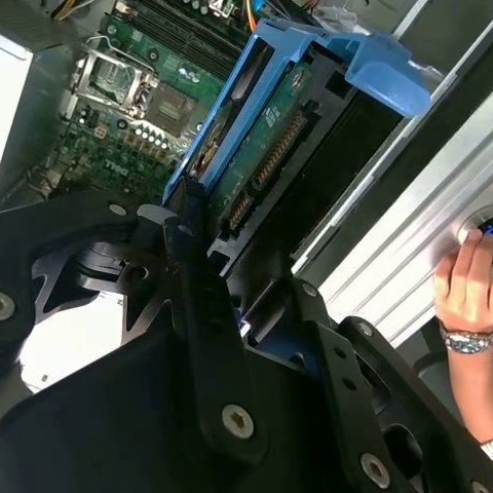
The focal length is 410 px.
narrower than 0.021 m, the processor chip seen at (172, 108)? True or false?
False
